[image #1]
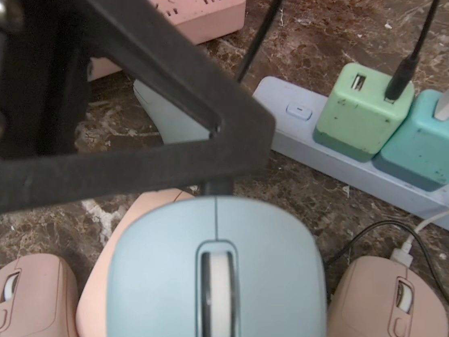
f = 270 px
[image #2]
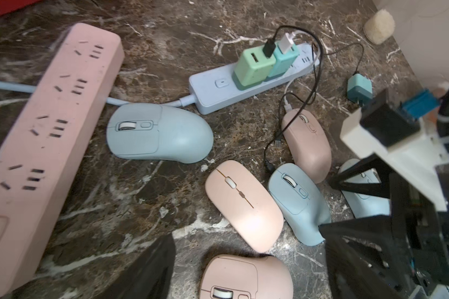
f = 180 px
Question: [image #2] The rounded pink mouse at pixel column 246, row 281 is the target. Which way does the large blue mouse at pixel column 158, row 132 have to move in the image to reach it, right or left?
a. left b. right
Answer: b

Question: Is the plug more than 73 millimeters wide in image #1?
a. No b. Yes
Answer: a

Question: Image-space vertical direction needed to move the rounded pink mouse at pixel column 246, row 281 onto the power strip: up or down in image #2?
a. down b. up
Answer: b

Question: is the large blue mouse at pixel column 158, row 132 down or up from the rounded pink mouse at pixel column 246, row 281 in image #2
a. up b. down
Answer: a

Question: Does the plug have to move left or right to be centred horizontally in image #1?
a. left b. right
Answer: a

